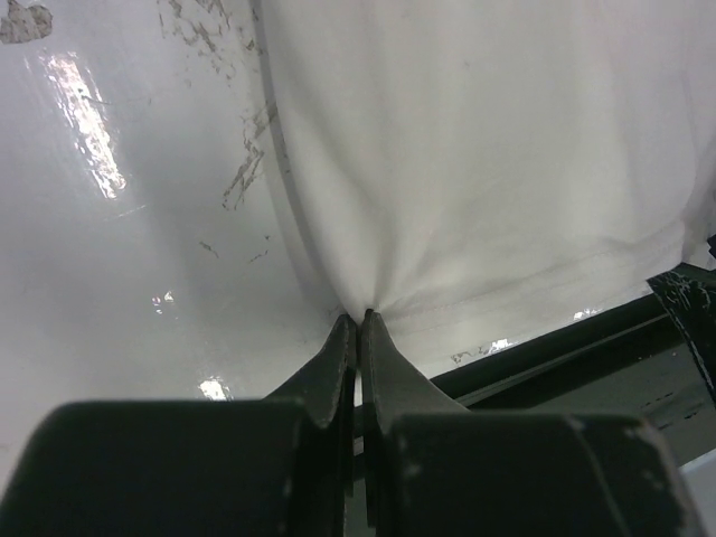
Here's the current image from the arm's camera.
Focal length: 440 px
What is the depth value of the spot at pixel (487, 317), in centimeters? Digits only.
17.2
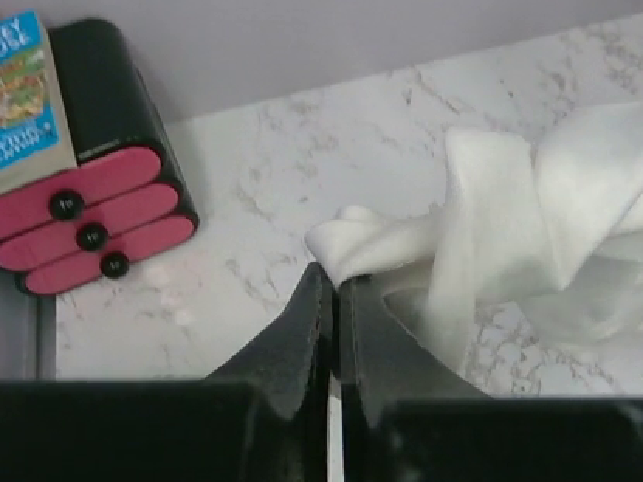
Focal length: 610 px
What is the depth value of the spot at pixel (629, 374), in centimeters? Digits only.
57.5
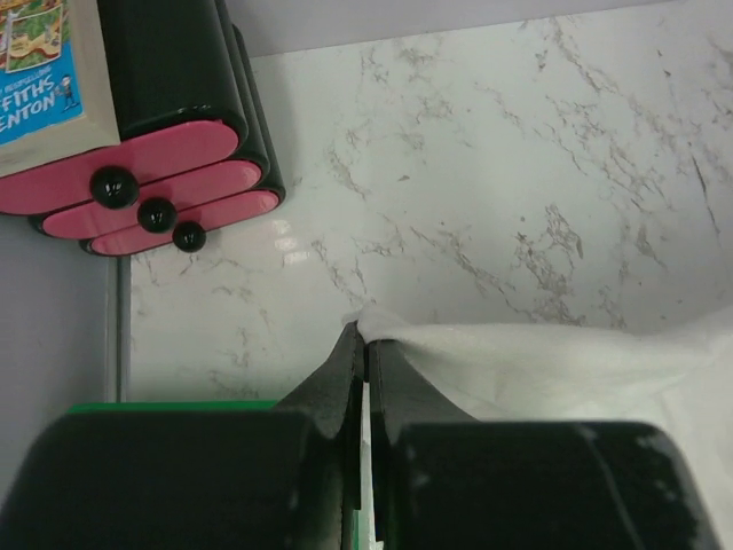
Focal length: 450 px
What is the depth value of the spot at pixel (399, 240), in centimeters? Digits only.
44.6
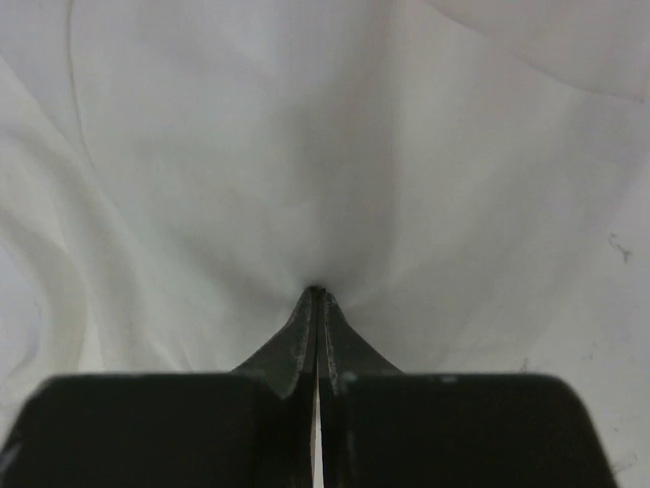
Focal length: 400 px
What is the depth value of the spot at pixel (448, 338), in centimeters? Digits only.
15.6
